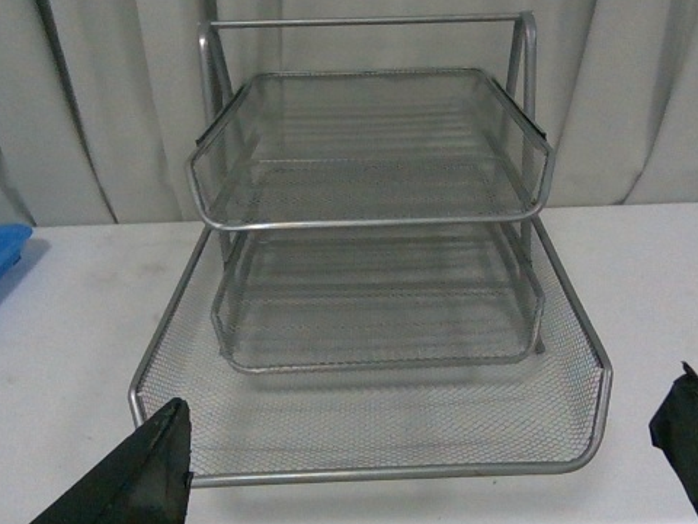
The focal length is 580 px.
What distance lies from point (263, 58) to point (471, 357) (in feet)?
1.334

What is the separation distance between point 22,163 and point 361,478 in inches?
24.47

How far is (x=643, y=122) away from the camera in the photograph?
0.709m

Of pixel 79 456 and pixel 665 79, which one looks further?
pixel 665 79

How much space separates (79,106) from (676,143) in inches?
28.04

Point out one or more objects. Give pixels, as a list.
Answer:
- rack (372, 278)

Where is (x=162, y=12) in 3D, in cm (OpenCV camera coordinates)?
(-19.7, -26.3, 61.3)

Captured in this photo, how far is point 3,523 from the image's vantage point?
39.2 cm

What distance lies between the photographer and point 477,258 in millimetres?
659

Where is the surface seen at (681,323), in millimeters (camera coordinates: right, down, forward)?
(325, 61, 558)

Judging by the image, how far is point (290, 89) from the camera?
703 millimetres

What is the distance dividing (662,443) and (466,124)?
0.656 meters

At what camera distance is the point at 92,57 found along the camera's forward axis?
0.641m

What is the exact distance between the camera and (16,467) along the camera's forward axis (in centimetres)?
43.3

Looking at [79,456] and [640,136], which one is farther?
[640,136]

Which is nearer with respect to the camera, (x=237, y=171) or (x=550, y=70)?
(x=237, y=171)

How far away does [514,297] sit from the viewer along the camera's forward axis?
0.593m

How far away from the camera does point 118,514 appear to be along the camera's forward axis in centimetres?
7.4
